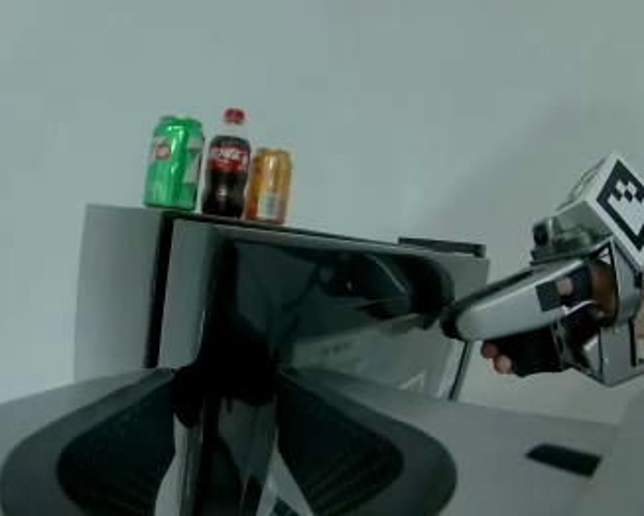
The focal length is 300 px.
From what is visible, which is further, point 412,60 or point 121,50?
point 412,60

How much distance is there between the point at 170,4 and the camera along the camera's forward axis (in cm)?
36.8

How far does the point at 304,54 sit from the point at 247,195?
424 mm

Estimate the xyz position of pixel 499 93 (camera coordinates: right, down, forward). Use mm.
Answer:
(425, -352, 608)

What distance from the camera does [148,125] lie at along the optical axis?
1.281 feet

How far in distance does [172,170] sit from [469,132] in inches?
25.85

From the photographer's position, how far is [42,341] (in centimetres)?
30.4

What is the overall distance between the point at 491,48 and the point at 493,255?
0.48 m

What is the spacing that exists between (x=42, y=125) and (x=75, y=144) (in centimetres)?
6.0

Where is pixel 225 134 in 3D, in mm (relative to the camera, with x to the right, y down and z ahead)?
(-129, -173, 375)

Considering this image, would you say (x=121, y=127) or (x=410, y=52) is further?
(x=410, y=52)

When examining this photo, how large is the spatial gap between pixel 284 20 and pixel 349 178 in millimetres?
410

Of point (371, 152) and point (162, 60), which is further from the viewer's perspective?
point (371, 152)

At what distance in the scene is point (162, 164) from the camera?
0.961ft

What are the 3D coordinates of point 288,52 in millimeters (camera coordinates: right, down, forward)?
(-52, -455, 569)

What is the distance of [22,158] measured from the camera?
262 millimetres

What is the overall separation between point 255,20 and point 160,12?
21.1 cm

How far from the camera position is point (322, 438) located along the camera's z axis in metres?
0.09

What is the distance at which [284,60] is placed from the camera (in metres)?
0.56

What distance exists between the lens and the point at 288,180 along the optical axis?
17.98 inches

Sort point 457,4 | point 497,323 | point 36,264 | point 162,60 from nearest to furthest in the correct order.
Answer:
1. point 497,323
2. point 36,264
3. point 162,60
4. point 457,4

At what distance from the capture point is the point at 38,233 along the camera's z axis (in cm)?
29.1

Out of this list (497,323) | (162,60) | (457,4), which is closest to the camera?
(497,323)
